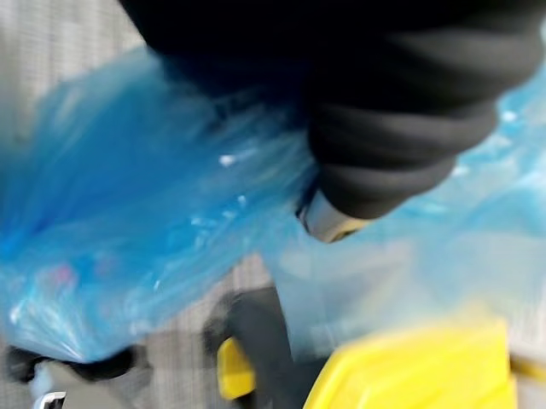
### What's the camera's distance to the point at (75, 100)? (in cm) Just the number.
12.0

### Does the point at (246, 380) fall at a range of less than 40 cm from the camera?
No.

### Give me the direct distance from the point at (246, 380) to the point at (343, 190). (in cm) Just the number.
57.3

